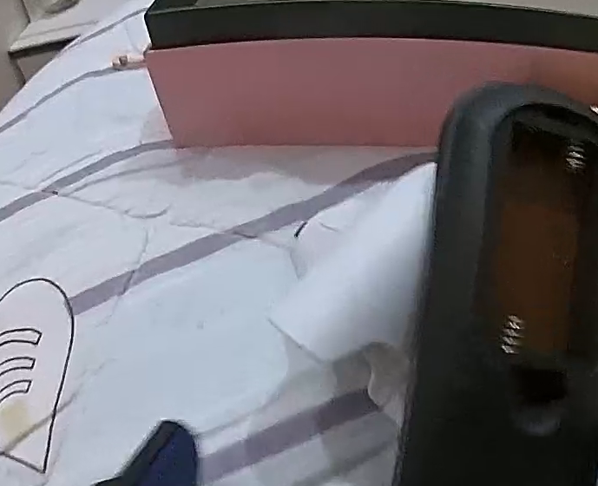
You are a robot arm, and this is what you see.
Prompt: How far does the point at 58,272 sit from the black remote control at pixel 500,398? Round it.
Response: 0.15 metres

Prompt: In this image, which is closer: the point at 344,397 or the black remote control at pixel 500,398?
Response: the black remote control at pixel 500,398

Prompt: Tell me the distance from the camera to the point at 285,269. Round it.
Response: 0.16 metres

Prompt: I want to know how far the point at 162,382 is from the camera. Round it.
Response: 0.15 metres

